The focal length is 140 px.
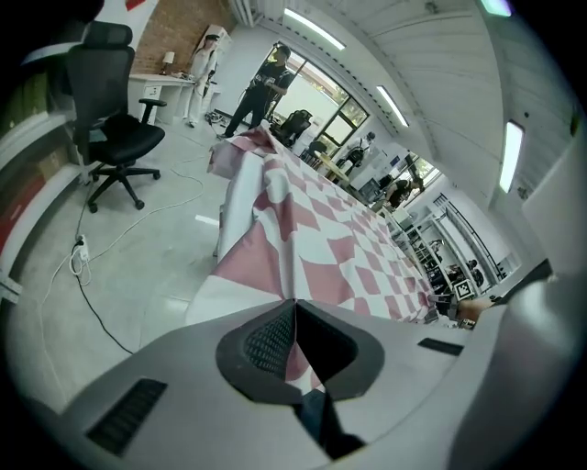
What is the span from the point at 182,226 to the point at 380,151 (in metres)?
6.376

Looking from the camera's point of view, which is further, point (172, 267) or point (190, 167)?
point (190, 167)

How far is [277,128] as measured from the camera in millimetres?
2728

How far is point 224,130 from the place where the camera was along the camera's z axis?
2.454 m

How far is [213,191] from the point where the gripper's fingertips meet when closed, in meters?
1.618

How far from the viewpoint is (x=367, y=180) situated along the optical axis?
17.342ft

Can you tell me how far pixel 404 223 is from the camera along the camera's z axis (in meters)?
2.486

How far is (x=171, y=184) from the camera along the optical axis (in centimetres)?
107.0

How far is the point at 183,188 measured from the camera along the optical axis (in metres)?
1.141

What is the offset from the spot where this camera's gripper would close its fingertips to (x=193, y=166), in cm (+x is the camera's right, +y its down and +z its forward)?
(-123.9, -87.5, 125.4)

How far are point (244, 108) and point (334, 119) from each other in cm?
370.6

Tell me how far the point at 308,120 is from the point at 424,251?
771.1 centimetres

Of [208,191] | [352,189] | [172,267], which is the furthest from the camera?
[352,189]

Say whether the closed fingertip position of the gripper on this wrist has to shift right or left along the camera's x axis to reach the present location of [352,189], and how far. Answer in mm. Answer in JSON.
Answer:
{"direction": "right", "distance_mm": 2385}

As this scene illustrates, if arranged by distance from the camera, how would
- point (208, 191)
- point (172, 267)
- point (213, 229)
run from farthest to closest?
point (208, 191)
point (213, 229)
point (172, 267)

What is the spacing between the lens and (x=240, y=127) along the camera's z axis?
316.9cm

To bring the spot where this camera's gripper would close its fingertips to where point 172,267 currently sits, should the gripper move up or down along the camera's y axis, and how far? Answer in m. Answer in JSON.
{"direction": "down", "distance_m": 0.172}

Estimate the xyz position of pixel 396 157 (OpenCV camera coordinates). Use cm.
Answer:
(446.2, -341.2, 490.0)

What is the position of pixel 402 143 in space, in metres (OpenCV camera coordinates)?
(4.149, -3.545, 4.067)

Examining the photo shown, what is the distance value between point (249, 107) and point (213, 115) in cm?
149.4

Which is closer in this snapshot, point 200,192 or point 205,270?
point 205,270

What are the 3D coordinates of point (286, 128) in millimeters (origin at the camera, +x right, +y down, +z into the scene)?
(-191, -2317, 2629)

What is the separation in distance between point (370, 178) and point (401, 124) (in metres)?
2.426

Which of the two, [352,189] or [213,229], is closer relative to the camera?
[213,229]

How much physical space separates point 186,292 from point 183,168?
4.527ft

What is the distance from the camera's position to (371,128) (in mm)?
4107

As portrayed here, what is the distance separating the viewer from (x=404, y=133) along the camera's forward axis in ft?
11.624
